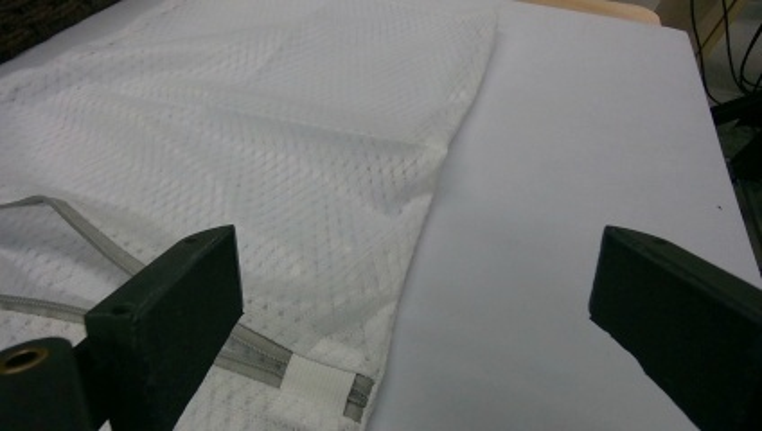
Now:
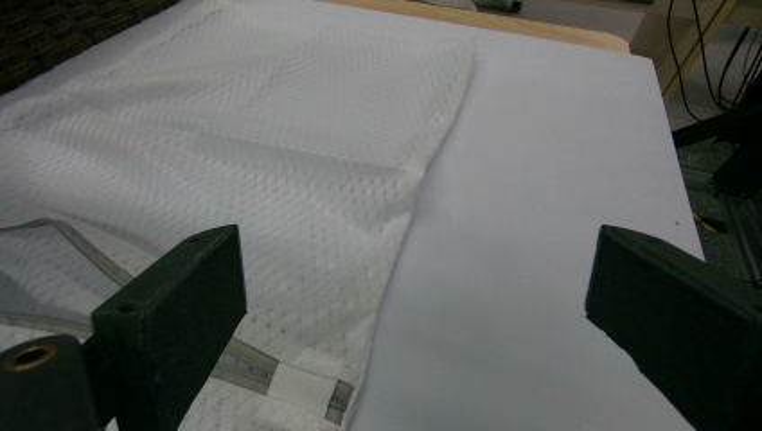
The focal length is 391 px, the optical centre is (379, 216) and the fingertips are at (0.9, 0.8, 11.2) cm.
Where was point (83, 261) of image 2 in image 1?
[82, 242]
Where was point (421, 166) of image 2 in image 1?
[443, 143]
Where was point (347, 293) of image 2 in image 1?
[365, 279]
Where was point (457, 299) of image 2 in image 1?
[482, 286]
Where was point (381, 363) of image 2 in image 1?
[403, 355]
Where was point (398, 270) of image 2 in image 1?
[419, 254]
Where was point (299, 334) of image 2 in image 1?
[314, 323]
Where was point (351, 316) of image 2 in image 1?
[370, 304]
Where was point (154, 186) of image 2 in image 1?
[157, 163]
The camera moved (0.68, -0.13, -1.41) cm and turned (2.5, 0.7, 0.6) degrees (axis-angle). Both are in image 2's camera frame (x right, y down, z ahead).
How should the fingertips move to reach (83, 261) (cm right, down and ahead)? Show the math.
Same point in image 1: (82, 242)
Lens distortion: small
With the camera's turn undone = (82, 242) rotated by (-2.5, -0.7, -0.6) degrees = (74, 263)
Shift in x = 74 − 83 = -9 px, too small to triangulate
Estimated depth ≈ 18.5 cm
Right of the camera = (x − centre x) × depth ÷ focal length = (83 − 379) × 18.5 ÷ 391 = -14.0 cm
Down from the camera = (y − centre y) × depth ÷ focal length = (261 − 216) × 18.5 ÷ 391 = 2.1 cm
Offset = (right, down, depth) − fingertips = (-14.0, 2.1, 18.5) − (0.9, 0.8, 11.2) = (-14.9, 1.3, 7.3) cm
Between the fingers? no
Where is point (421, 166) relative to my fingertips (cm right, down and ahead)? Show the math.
Same point in image 1: (443, 143)
Lens distortion: small
With the camera's turn undone = (443, 143) rotated by (-2.5, -0.7, -0.6) degrees = (437, 160)
Shift in x = 437 − 421 = 16 px
Pixels from centre = 437 − 379 = 58 px
Depth = (focal length × move right − pixels from centre × move ahead) ÷ shift = (391 × 0.68 − 58 × (-1.41)) ÷ 16 = (265.88 − (-81.78)) ÷ 16 = 347.66 ÷ 16 = 21.7 cm
Right of the camera = (x − centre x) × depth ÷ focal length = (421 − 379) × 21.7 ÷ 391 = 2.3 cm
Down from the camera = (y − centre y) × depth ÷ focal length = (166 − 216) × 21.7 ÷ 391 = -2.8 cm
Offset = (right, down, depth) − fingertips = (2.3, -2.8, 21.7) − (0.9, 0.8, 11.2) = (1.4, -3.6, 10.5) cm
Between the fingers? no
